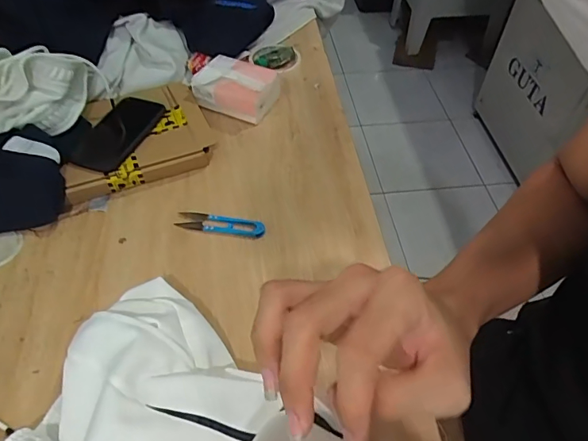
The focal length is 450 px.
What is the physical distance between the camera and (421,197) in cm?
176.5

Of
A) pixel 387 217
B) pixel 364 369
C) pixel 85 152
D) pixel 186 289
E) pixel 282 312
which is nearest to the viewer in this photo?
pixel 364 369

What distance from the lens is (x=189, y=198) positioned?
2.104 feet

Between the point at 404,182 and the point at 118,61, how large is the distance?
1.295 meters

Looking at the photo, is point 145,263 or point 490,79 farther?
point 490,79

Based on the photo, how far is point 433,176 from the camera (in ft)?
5.957

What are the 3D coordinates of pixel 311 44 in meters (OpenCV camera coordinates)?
(0.034, -0.343, 0.885)

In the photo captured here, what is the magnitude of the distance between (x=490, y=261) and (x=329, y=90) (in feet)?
1.722

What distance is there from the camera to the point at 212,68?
74.4 centimetres

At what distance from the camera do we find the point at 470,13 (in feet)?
7.083

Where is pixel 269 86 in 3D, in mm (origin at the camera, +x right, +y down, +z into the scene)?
(-40, -217, 736)

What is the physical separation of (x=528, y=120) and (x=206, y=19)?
4.122ft

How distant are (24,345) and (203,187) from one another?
293 mm

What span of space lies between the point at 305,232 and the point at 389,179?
1.277 metres

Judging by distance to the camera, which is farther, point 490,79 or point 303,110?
point 490,79

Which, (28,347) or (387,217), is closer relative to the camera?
(28,347)

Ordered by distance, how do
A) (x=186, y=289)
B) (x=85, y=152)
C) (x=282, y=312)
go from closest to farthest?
(x=282, y=312) → (x=186, y=289) → (x=85, y=152)

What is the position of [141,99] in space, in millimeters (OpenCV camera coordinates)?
(-245, -195, 728)

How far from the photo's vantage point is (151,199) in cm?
64.6

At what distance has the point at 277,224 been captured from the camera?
0.612 meters

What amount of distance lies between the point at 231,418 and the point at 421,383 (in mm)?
216

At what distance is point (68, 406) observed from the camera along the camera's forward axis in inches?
15.85

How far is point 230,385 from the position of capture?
40.8 centimetres
